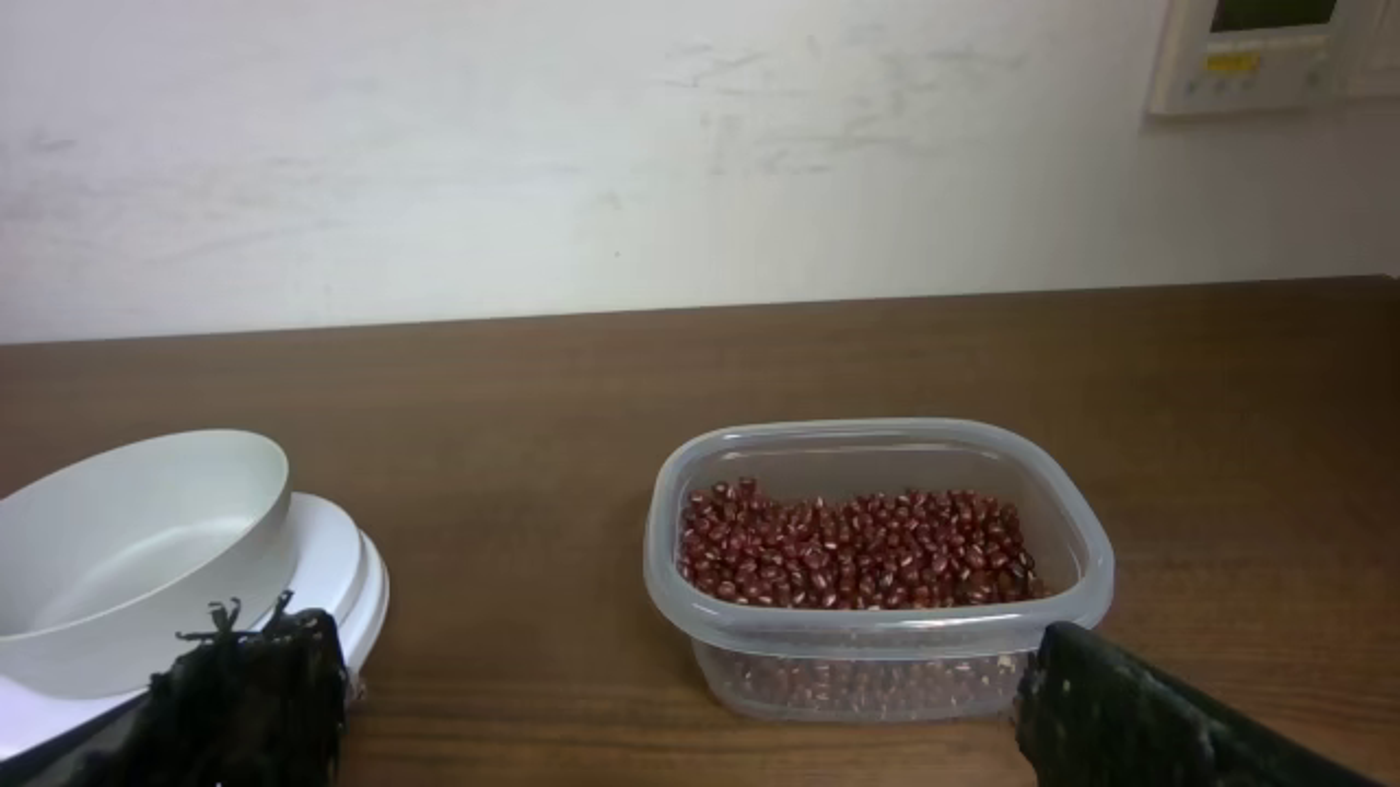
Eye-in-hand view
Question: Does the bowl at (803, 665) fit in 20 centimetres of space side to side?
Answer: yes

